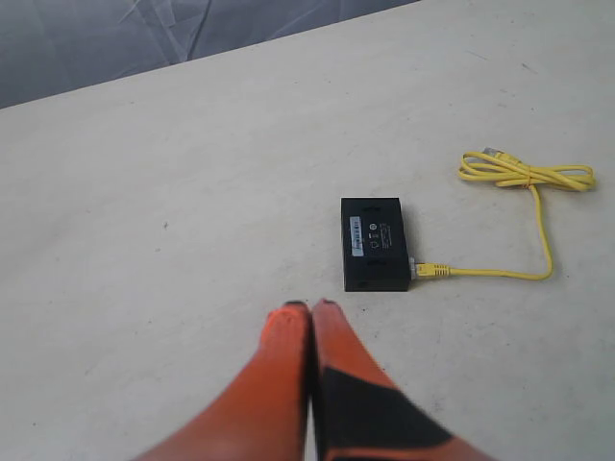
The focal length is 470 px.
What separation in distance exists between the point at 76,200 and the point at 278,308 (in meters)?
0.232

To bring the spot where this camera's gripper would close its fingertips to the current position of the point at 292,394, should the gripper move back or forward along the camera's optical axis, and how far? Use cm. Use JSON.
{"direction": "back", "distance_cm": 4.3}

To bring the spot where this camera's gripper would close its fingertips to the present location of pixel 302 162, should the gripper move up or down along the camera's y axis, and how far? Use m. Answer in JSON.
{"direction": "up", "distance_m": 0.080}

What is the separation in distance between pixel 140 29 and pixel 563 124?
54.2 cm

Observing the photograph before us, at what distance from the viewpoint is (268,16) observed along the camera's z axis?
70.2 centimetres

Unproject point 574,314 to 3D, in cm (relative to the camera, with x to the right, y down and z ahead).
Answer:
(21.9, 8.6, 39.1)

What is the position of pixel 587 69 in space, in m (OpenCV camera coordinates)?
(0.341, -0.170, 0.580)

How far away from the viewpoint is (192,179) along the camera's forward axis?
48.1cm

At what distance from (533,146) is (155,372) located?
1.402 ft

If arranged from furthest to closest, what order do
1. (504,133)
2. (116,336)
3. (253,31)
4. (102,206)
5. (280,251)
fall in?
1. (253,31)
2. (504,133)
3. (102,206)
4. (280,251)
5. (116,336)

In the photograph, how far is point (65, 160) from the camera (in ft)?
1.629

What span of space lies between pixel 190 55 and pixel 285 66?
190 millimetres

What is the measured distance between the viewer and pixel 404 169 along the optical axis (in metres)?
0.486

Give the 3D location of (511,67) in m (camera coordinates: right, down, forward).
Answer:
(0.251, -0.173, 0.585)

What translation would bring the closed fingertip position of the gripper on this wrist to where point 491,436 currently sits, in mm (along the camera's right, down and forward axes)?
(129, 128, 217)

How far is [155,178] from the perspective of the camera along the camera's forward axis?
482mm

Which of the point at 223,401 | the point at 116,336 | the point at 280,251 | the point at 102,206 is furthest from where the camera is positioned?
the point at 102,206

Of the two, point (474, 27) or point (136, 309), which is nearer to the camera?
point (136, 309)

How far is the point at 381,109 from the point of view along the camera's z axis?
541mm

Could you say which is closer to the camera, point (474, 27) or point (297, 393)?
point (297, 393)

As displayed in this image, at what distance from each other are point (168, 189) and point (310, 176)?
143 mm

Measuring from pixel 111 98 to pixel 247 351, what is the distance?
0.351 metres

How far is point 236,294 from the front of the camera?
404mm

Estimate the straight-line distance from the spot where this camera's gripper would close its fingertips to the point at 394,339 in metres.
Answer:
0.278

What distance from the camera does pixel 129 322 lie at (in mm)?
390

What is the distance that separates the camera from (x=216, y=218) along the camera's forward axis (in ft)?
1.480

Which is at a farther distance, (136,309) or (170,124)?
(170,124)
